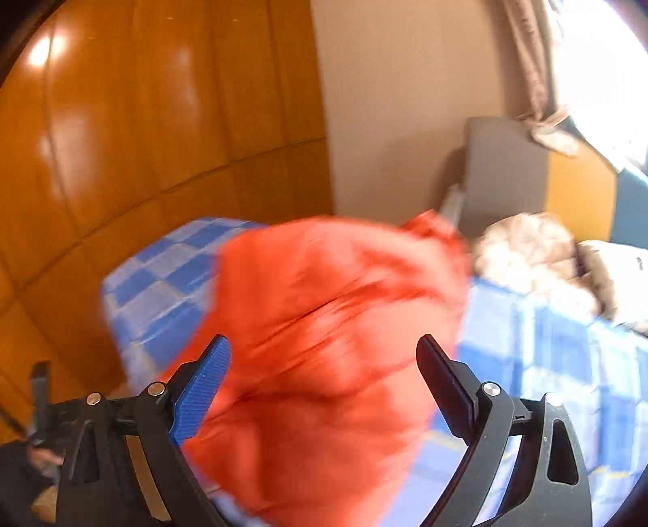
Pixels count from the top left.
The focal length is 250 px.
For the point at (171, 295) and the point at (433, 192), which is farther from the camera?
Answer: point at (433, 192)
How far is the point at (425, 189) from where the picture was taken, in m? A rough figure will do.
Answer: 1.3
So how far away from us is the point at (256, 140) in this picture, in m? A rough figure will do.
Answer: 1.1
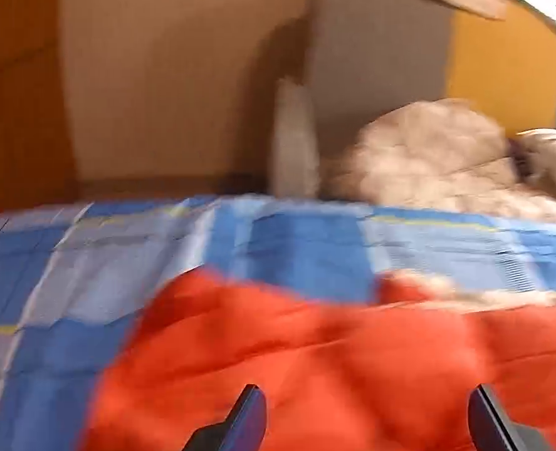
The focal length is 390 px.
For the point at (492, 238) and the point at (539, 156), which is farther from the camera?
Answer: point at (539, 156)
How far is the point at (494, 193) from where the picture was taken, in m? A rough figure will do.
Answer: 0.7
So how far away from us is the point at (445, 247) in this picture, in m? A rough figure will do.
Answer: 0.4
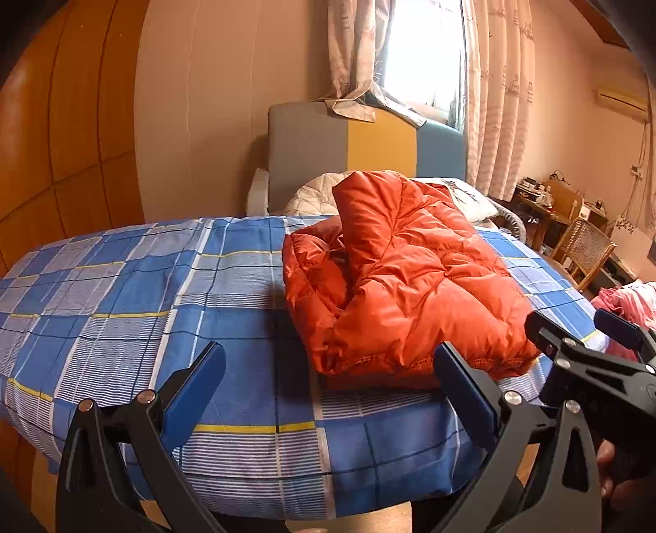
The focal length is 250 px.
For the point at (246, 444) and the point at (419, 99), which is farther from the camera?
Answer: point at (419, 99)
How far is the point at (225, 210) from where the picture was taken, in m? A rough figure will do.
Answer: 1.4
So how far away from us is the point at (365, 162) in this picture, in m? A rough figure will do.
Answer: 1.1
